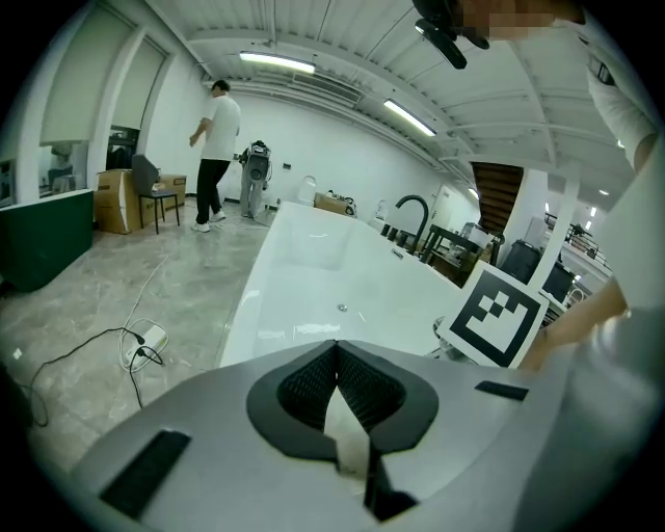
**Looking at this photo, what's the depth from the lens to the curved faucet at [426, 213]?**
From where the picture was taken, the curved faucet at [426, 213] is about 69.0 centimeters away.

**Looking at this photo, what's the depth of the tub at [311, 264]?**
From where the picture was taken, the tub at [311, 264] is about 129.5 centimeters away.

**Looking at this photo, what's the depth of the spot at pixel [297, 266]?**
From where the picture was taken, the spot at pixel [297, 266] is about 122.2 centimeters away.

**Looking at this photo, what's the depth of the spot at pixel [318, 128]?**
From where the picture was taken, the spot at pixel [318, 128] is about 274.4 centimeters away.

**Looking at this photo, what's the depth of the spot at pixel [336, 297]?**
From where the picture was taken, the spot at pixel [336, 297] is about 101.9 centimeters away.

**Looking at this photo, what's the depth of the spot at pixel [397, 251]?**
From where the picture was taken, the spot at pixel [397, 251] is about 84.4 centimeters away.

